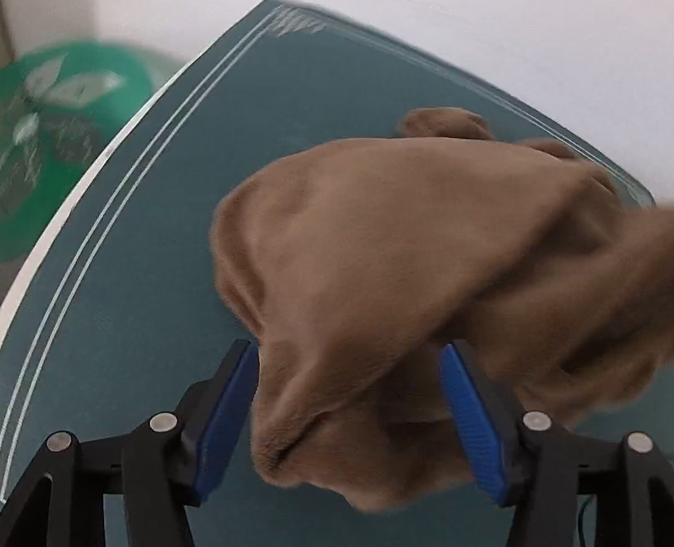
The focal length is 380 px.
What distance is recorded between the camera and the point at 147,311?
0.765 ft

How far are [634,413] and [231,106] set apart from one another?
51.8 cm

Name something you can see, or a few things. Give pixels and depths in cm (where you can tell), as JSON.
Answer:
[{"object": "round stool", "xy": [18, 150]}, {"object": "teal table", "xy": [141, 261], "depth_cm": 24.6}, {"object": "brown fleece garment", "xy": [419, 261]}]

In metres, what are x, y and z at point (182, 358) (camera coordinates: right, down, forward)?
(-0.100, 0.056, 0.228)

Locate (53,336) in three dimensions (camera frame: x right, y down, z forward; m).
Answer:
(-0.194, 0.046, 0.204)

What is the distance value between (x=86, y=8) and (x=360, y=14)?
0.55m

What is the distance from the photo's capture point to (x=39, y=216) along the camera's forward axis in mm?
392

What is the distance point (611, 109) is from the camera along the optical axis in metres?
0.45

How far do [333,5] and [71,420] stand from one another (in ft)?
1.87

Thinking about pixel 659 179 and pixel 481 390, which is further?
pixel 659 179

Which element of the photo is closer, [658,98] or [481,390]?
[481,390]

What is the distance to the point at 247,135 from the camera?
0.31 meters

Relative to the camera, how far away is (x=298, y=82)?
1.172ft

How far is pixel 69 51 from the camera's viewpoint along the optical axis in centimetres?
47.3

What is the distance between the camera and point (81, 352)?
208 mm

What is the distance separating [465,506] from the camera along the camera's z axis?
0.739 ft

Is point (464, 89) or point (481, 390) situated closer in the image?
point (481, 390)

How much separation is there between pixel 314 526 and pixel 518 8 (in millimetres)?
603
